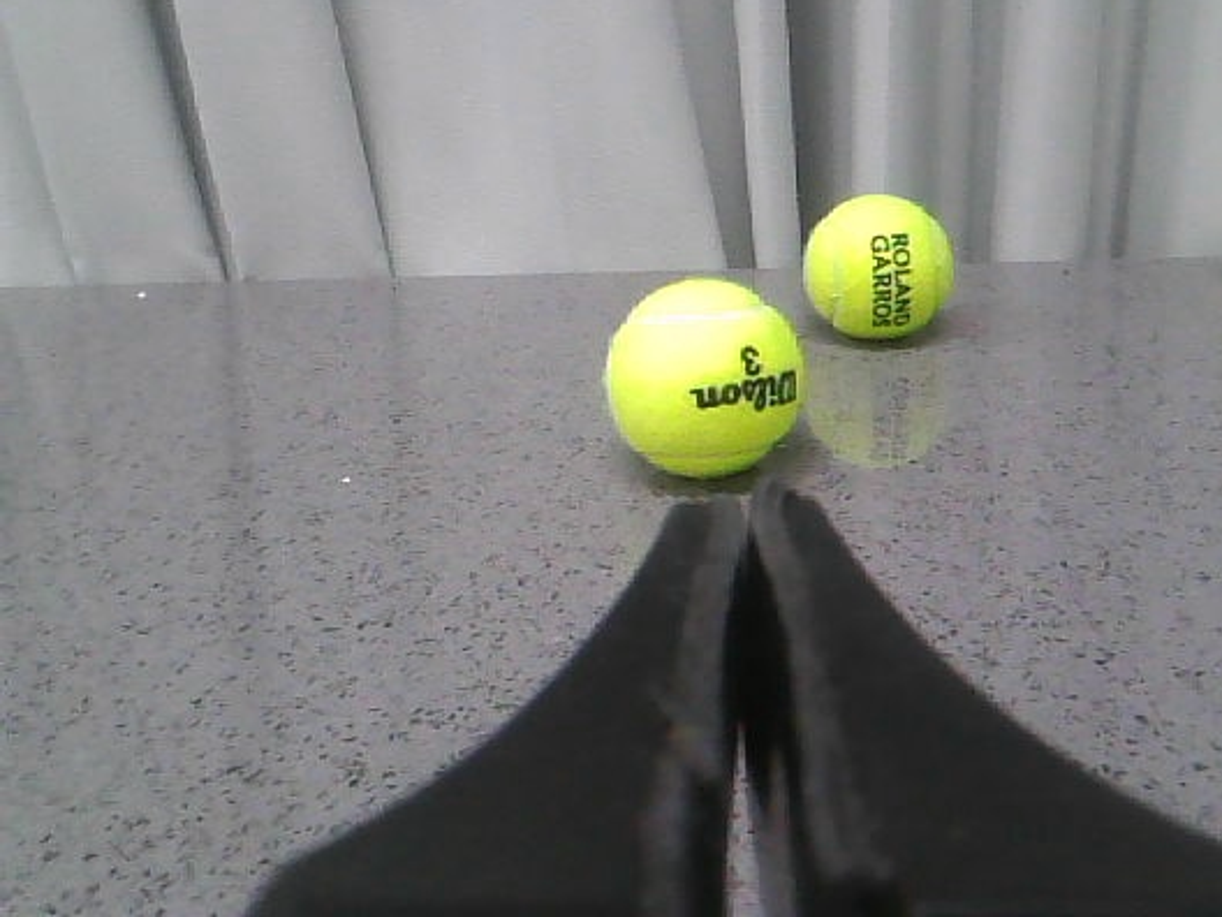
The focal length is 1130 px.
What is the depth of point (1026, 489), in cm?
37.9
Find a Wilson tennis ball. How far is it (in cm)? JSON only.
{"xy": [707, 371], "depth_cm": 36.3}
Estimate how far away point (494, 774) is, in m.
0.068
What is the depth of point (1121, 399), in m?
0.454
